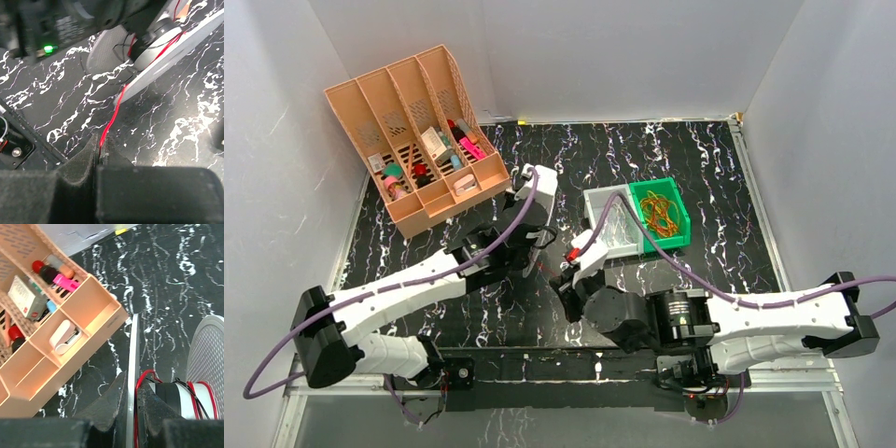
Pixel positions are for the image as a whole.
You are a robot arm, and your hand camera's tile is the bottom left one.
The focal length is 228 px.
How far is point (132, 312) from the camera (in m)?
0.459
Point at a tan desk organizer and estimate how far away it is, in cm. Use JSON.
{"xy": [90, 308], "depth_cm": 45.7}
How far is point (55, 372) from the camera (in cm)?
43.9
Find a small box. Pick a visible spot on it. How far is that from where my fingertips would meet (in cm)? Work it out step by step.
Where the fingertips would meet: at (132, 379), depth ≈ 14.9 cm
Small box: at (24, 297), depth ≈ 51.4 cm
Ahead = object depth - fingertip depth = 51.4 - 14.9 = 36.5 cm
Right of the fingertips ≈ -25.0 cm
Down from the fingertips ≈ -14.2 cm
Total distance = sqrt(ahead^2 + right^2 + down^2) = sqrt(36.5^2 + (-25.0)^2 + (-14.2)^2) = 46.5 cm
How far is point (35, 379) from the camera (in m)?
0.424
